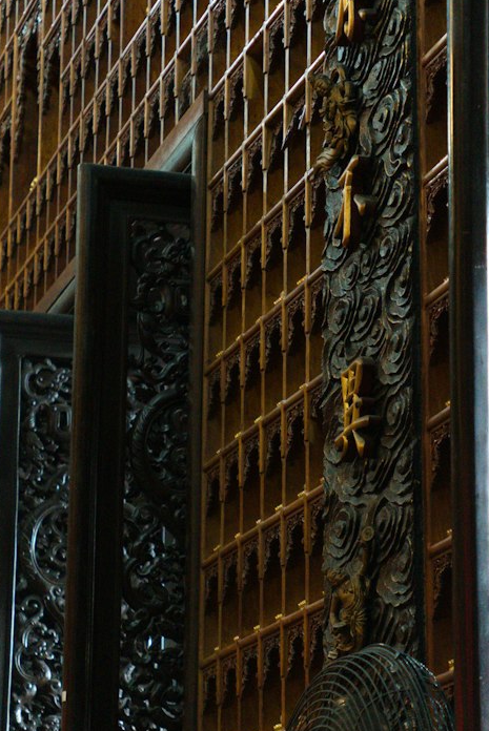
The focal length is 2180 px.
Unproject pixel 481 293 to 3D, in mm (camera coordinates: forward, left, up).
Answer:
(3603, -392, 119)

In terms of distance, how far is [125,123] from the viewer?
7.31 metres

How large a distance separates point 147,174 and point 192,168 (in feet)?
0.84

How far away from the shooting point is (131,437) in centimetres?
652

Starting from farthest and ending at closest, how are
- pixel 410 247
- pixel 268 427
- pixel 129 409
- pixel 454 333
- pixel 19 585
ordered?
pixel 19 585 > pixel 129 409 > pixel 268 427 > pixel 410 247 > pixel 454 333

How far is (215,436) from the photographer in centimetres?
592

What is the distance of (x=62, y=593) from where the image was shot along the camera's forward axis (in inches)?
316

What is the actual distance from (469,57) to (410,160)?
85 centimetres

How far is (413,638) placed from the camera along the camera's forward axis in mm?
4242

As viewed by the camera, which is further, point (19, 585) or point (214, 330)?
point (19, 585)

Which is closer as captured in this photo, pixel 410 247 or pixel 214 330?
pixel 410 247

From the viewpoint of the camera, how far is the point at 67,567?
6.31m

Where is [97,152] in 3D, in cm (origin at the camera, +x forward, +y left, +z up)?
(774, 52, 75)

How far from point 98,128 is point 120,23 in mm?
412

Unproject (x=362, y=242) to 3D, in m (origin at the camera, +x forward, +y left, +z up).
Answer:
(4.77, -0.26, 0.27)

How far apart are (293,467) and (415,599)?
1.00 meters

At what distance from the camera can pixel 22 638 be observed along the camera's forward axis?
7.82 m

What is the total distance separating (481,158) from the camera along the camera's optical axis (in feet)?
12.0

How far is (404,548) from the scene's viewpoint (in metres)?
4.35

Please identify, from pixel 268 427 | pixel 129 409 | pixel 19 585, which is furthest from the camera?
pixel 19 585

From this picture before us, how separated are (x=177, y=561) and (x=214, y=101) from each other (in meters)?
1.38

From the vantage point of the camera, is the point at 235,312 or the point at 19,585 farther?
the point at 19,585

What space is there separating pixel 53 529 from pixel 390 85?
3676 mm
